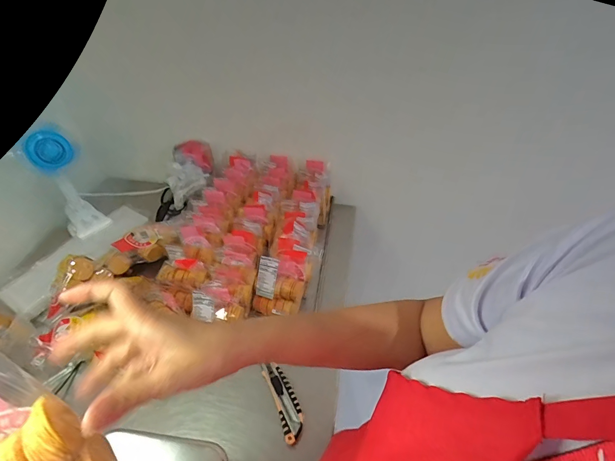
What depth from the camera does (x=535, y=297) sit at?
224 millimetres

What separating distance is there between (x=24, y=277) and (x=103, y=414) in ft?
2.22

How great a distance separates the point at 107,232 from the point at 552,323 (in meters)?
0.85

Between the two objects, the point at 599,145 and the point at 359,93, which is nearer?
the point at 599,145

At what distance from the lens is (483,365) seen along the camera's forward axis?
22.1 cm

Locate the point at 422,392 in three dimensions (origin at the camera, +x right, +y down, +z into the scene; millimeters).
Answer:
(84, 118, 244)

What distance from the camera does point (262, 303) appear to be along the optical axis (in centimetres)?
64.9

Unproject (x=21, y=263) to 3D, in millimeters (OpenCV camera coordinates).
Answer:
(-624, 73, 736)

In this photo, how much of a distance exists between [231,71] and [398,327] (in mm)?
646

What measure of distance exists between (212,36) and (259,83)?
0.13 meters

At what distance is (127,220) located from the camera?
81.0cm

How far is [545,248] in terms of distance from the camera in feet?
0.79

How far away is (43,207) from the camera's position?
0.77 meters

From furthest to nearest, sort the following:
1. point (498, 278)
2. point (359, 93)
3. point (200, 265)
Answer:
1. point (200, 265)
2. point (359, 93)
3. point (498, 278)

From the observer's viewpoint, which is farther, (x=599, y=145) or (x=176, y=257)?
(x=176, y=257)

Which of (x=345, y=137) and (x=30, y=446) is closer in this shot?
(x=30, y=446)

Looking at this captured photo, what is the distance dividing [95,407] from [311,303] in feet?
1.73

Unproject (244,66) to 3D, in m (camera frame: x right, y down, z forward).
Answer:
(-0.130, -0.341, 0.699)

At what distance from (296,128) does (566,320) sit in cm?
67.5

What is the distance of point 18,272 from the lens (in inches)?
27.42

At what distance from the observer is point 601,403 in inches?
6.05

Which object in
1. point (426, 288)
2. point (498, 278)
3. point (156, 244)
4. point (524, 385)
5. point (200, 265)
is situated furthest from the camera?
point (426, 288)

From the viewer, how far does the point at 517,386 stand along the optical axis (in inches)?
7.76
